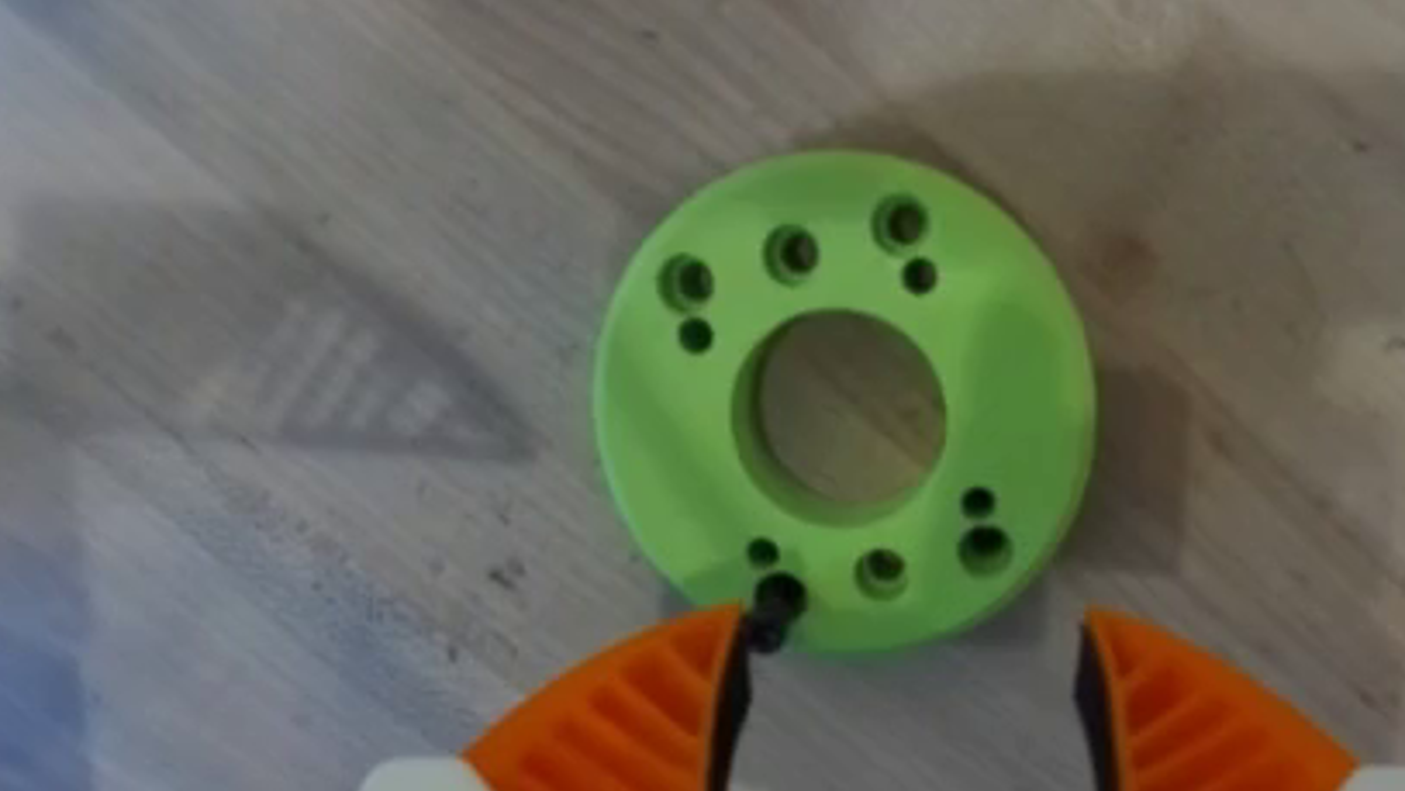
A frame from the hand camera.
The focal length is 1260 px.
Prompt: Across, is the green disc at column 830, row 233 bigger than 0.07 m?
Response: yep

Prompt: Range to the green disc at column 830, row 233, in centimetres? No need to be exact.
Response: 21

